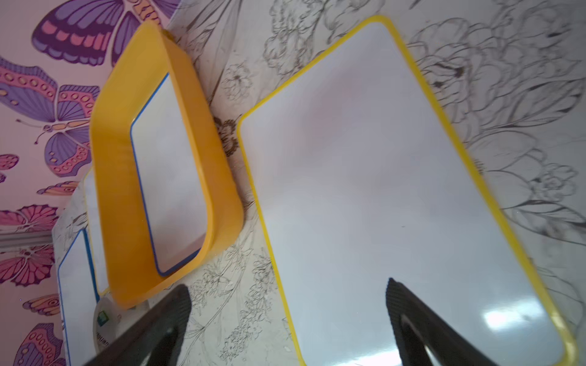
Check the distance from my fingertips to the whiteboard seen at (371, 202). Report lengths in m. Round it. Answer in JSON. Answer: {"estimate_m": 0.14}
